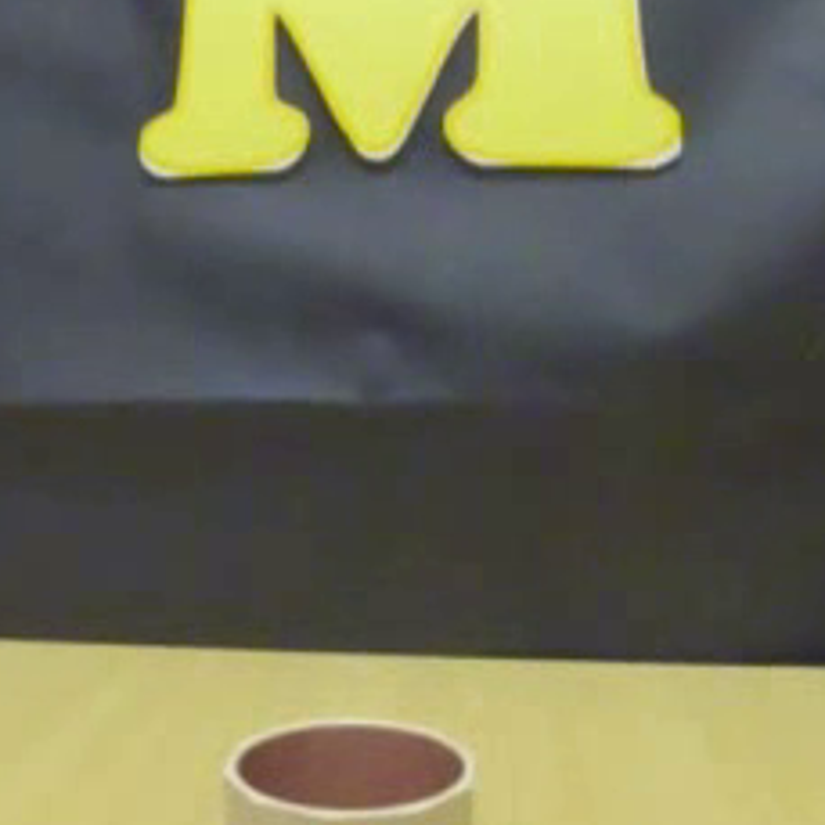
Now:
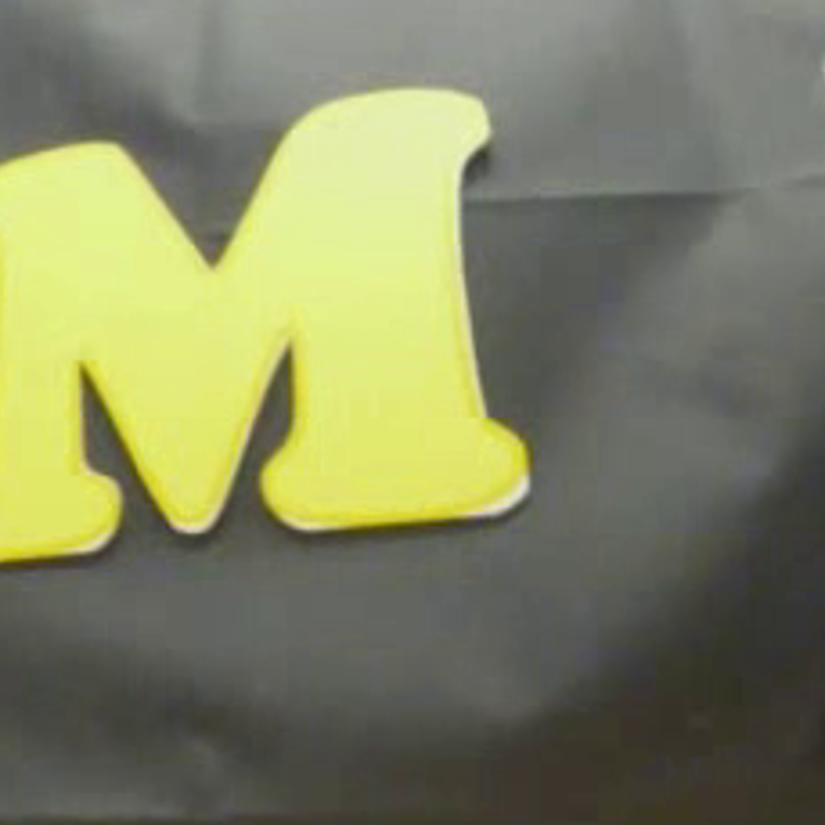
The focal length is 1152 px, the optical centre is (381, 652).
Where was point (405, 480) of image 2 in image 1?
[574, 132]
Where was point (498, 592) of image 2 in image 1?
[647, 234]
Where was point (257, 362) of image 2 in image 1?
[443, 25]
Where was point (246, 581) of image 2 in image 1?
[424, 205]
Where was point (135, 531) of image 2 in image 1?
[321, 155]
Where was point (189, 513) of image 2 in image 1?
[374, 143]
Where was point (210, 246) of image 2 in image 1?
out of view
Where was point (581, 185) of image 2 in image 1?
out of view
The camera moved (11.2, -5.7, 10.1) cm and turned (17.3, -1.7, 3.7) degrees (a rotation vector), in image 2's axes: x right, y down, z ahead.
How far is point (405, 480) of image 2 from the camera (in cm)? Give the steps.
Same point in image 1: (574, 132)
Lens distortion: too large to triangulate
Depth ≈ 64.7 cm
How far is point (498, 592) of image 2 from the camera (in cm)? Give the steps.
Same point in image 1: (647, 234)
Lens distortion: too large to triangulate
Depth ≈ 62.8 cm
